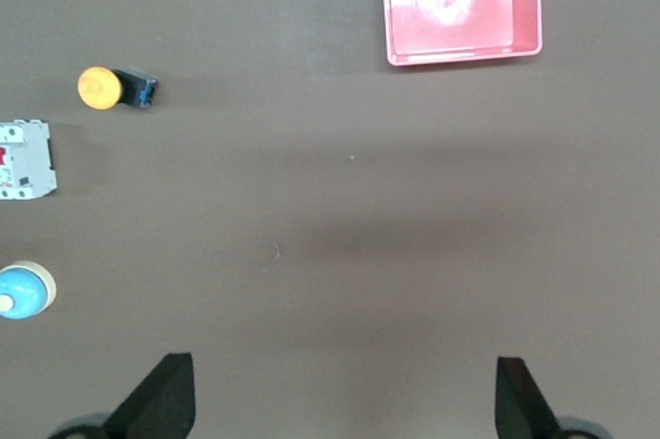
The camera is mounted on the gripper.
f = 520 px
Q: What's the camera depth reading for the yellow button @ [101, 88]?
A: 472 mm
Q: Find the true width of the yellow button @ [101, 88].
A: 41 mm
